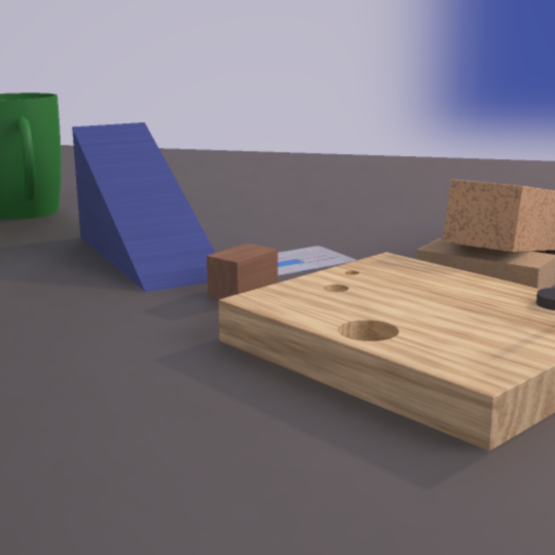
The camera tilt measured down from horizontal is 17°.
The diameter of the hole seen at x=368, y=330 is 32 millimeters.
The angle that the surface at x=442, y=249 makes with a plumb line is 88°.
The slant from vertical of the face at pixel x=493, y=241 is 12°.
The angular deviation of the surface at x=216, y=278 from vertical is 0°.
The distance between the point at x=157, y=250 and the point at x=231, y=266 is 89 millimeters.
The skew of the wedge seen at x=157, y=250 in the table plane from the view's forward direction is 27°.
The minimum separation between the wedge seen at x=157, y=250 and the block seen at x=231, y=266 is 15 millimeters.
